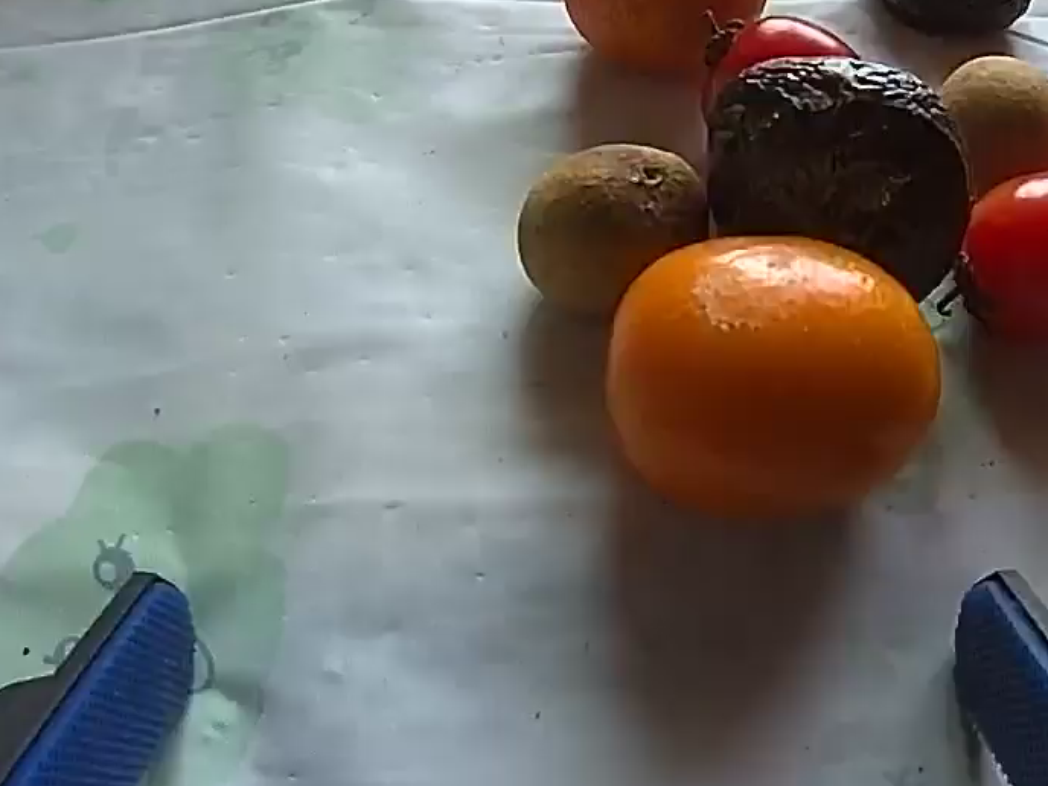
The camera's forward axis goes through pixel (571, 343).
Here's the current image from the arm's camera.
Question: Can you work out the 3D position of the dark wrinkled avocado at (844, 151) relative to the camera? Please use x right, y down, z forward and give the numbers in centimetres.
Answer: (3.6, -2.2, 11.6)

